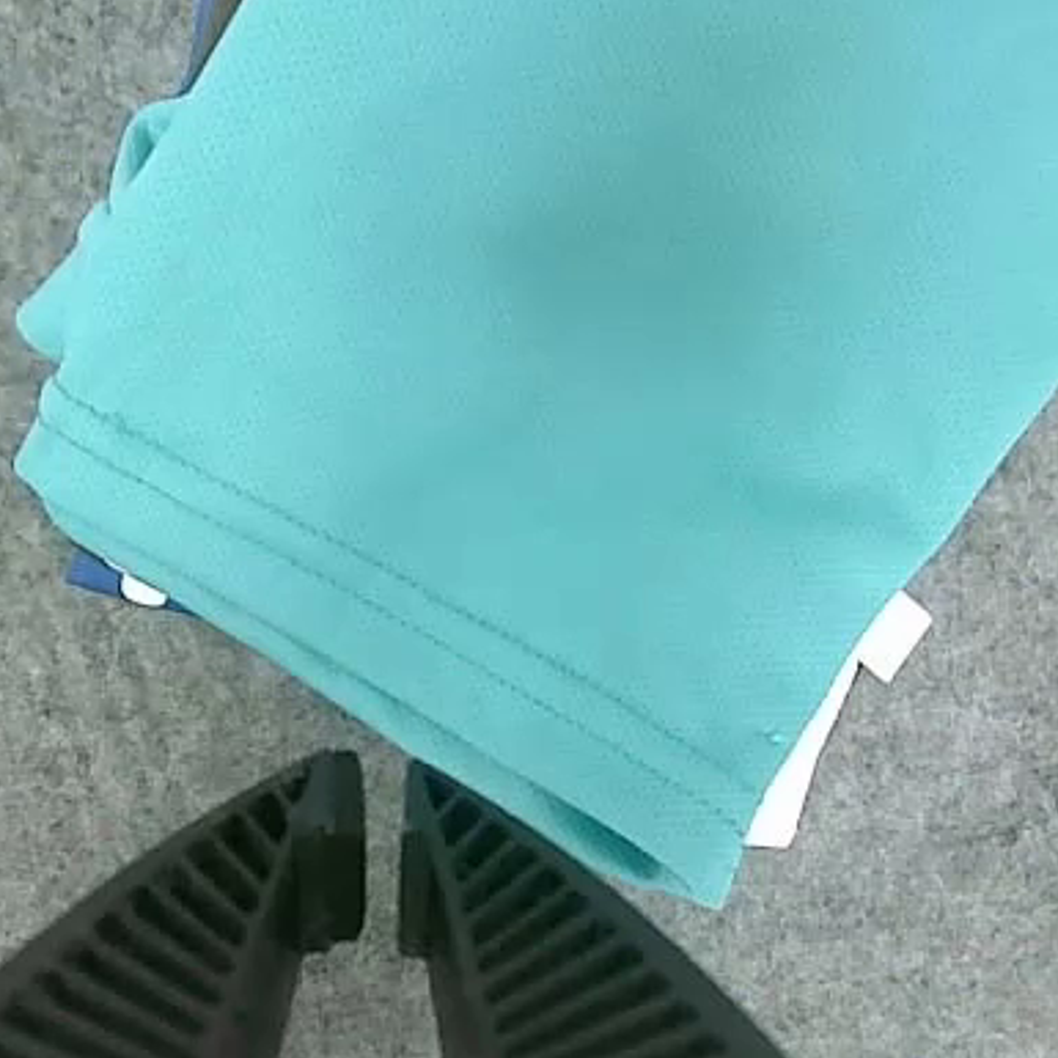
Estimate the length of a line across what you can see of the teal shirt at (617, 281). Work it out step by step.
True size ≈ 14.0 cm
Edges: (234, 17), (960, 518)
Size in the image = √((960 − 234)² + (518 − 17)²) = 882 px
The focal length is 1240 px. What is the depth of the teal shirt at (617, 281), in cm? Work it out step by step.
Distance = focal length × true size ÷ size in the image = 1240 × 14.0 ÷ 882 = 19.7 cm
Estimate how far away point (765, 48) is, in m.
0.192
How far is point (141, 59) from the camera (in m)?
0.259
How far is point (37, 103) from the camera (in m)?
0.258
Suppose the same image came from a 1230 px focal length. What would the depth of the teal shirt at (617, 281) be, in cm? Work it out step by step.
Distance = focal length × true size ÷ size in the image = 1230 × 14.0 ÷ 882 = 19.5 cm
